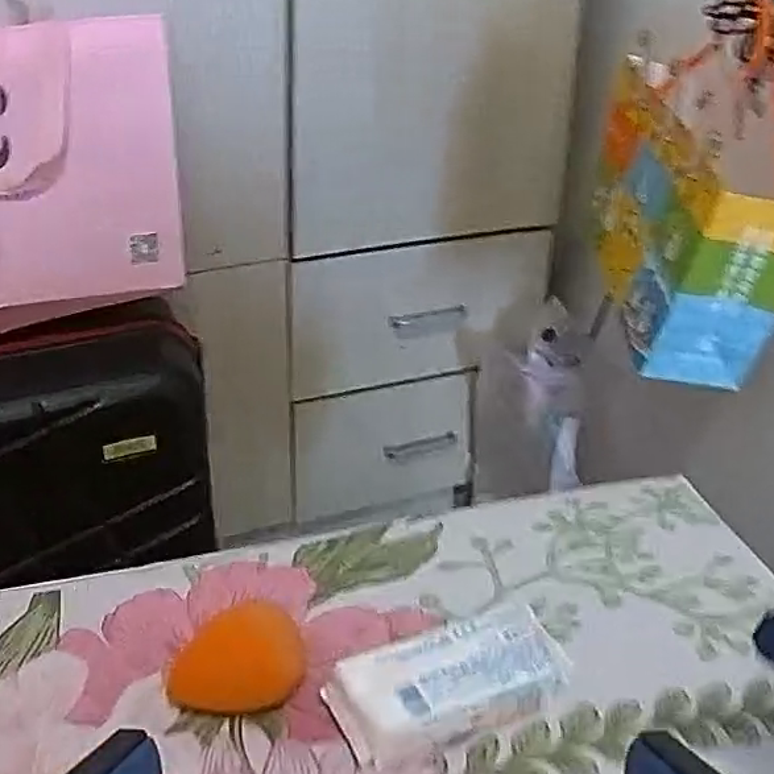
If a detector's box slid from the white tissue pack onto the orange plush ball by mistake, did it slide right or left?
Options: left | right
left
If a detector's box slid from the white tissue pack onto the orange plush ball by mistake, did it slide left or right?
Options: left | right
left
